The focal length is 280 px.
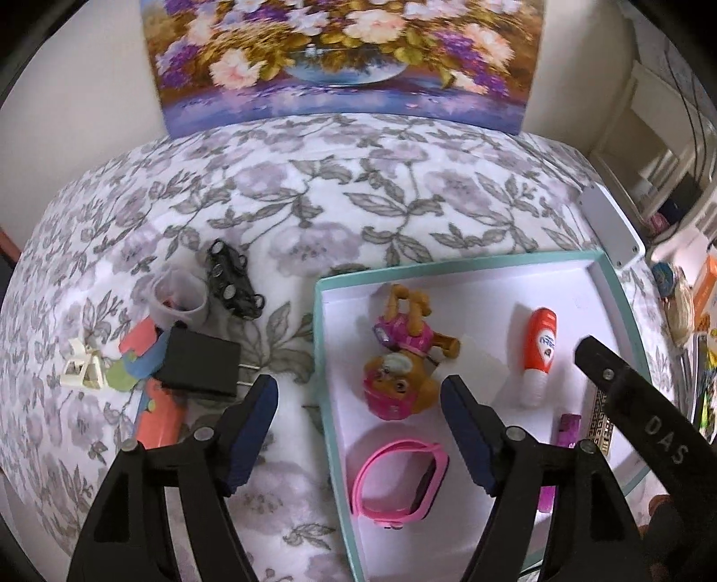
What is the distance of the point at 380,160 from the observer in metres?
0.273

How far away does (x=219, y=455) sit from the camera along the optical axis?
66 mm

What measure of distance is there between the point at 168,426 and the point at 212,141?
1.254 feet

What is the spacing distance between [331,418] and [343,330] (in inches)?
2.59

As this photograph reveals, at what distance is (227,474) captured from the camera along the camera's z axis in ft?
0.198

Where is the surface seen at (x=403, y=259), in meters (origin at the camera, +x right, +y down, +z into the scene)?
(0.038, -0.040, 0.223)

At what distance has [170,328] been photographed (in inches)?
6.32

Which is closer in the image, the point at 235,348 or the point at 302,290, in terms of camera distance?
the point at 235,348

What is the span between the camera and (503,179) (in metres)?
0.274

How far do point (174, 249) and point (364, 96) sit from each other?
0.323m

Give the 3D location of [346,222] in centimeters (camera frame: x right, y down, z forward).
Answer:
(-1.0, -7.7, 23.9)

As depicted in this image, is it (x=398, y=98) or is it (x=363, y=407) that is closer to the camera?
(x=363, y=407)

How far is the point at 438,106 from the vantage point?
12.37 inches

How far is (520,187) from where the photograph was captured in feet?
0.884

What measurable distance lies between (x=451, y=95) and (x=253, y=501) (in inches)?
20.13

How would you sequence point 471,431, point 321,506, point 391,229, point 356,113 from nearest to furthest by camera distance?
1. point 471,431
2. point 321,506
3. point 391,229
4. point 356,113

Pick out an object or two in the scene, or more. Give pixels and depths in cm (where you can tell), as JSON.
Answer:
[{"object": "black toy car", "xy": [233, 280], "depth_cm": 18.4}, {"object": "black power adapter", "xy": [202, 363], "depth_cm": 15.2}, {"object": "flower painting", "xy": [345, 58]}, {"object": "small clear cup", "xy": [179, 298]}, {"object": "flower-patterned cloth", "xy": [314, 188], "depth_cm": 25.7}, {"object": "pink smartwatch", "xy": [399, 484], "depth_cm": 15.0}]

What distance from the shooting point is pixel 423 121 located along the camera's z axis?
12.87 inches
